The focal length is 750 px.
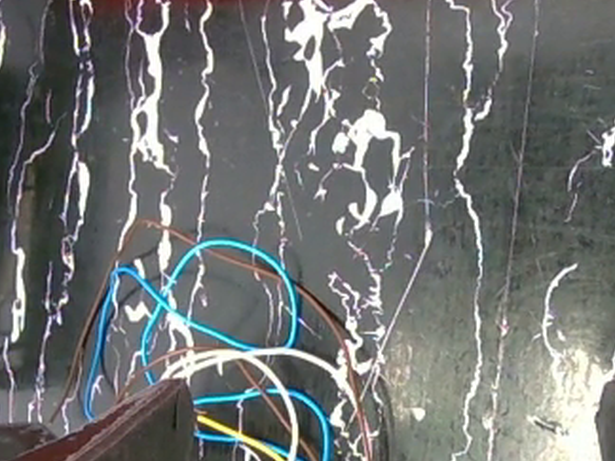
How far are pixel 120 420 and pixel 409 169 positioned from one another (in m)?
0.162

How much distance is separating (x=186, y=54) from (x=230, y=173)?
0.063 metres

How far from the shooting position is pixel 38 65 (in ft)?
1.422

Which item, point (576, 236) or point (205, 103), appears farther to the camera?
point (205, 103)

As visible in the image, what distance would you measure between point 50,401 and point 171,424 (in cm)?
29.5

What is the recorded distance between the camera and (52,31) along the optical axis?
427mm

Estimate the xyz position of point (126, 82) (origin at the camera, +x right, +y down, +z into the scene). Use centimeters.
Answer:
(-8.5, -7.0, 37.7)

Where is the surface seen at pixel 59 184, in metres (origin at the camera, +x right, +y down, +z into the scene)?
(-0.128, -0.023, 0.412)

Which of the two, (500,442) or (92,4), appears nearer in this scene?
(500,442)

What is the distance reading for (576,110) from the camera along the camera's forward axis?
0.220 meters

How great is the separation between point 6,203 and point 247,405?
221mm

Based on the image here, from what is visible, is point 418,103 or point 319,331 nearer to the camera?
point 418,103

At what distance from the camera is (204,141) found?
0.335 meters

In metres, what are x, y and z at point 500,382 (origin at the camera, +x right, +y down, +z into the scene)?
(0.061, 0.048, 0.229)

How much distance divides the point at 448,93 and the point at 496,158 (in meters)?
0.030

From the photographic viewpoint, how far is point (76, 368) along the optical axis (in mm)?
390

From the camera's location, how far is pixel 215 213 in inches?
12.87

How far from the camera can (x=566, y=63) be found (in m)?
0.224

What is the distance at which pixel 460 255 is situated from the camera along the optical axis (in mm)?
243

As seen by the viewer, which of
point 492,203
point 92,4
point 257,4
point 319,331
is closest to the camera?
point 492,203

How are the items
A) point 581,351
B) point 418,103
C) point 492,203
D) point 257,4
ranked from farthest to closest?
1. point 257,4
2. point 418,103
3. point 492,203
4. point 581,351

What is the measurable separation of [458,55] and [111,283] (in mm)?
209

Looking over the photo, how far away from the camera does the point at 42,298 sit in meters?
0.415
